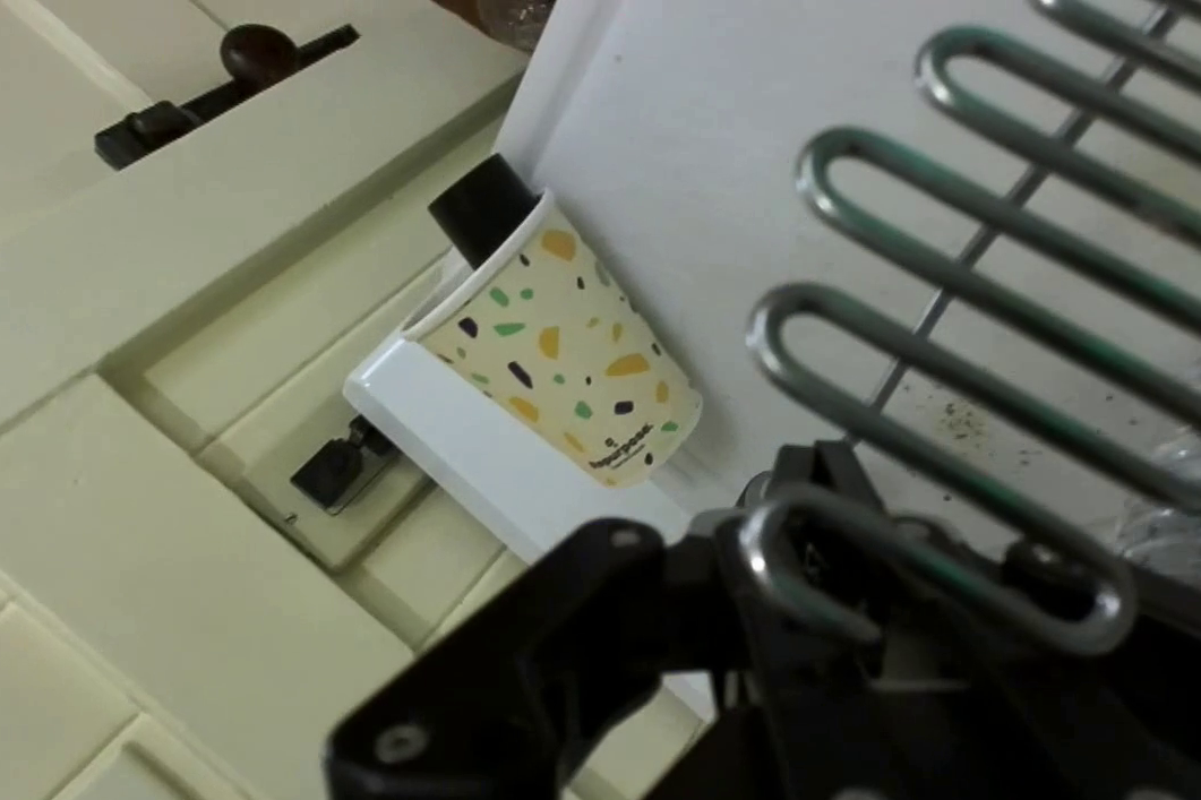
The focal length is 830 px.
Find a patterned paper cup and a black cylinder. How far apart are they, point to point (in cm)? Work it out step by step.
Patterned paper cup: at (531, 320), depth: about 30.7 cm
Black cylinder: at (486, 205), depth: about 32.6 cm
Offset across the image: about 5.2 cm
Depth offset = 32.6 - 30.7 = 1.9 cm
Distance = sqrt(offset across the image^2 + depth offset^2) = sqrt(5.2^2 + 1.9^2) = 5.5 cm
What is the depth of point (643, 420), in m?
0.338
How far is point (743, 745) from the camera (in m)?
0.086
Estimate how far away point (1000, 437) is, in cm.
29.6
